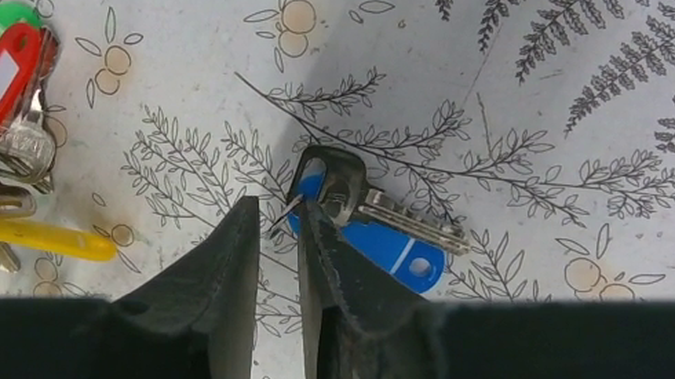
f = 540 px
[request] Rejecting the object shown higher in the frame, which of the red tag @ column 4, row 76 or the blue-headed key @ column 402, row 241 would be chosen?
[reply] the blue-headed key
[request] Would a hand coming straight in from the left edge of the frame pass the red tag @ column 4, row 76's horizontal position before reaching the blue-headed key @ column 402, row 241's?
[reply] yes
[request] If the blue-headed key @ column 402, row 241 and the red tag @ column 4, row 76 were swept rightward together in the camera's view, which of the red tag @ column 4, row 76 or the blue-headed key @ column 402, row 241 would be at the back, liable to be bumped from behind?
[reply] the red tag
